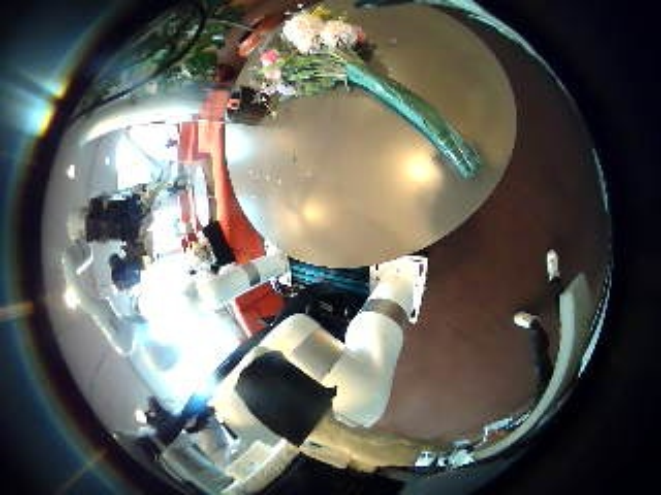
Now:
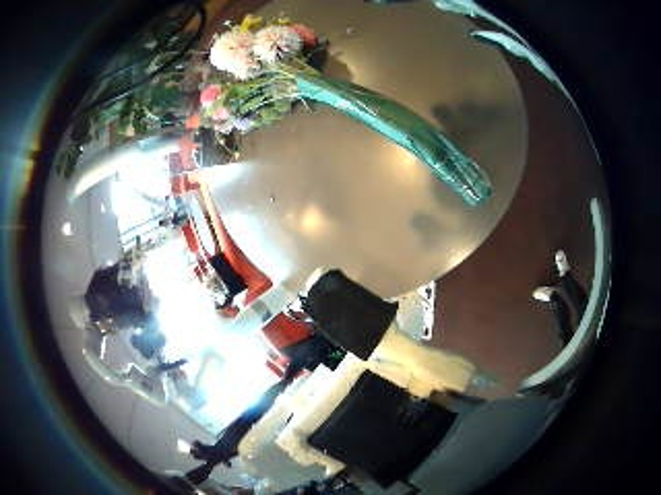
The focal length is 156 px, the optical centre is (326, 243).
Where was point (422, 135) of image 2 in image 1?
[433, 119]
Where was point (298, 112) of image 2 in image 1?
[338, 90]
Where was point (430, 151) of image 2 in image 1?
[437, 131]
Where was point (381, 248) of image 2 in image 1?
[386, 210]
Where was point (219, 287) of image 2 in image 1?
[207, 256]
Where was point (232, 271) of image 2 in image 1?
[223, 241]
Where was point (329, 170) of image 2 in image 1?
[354, 138]
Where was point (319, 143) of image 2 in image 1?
[350, 116]
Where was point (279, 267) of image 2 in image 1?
[281, 228]
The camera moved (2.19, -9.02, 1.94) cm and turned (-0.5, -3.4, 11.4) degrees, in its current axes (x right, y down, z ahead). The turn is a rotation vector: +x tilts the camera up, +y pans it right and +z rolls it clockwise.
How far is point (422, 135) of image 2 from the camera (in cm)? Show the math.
Match in image 1: (433, 119)
Lens distortion: too large to triangulate
Depth ≈ 11.8 cm
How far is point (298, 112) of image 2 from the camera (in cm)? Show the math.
Match in image 1: (338, 90)
Lens distortion: too large to triangulate
Depth ≈ 20.9 cm
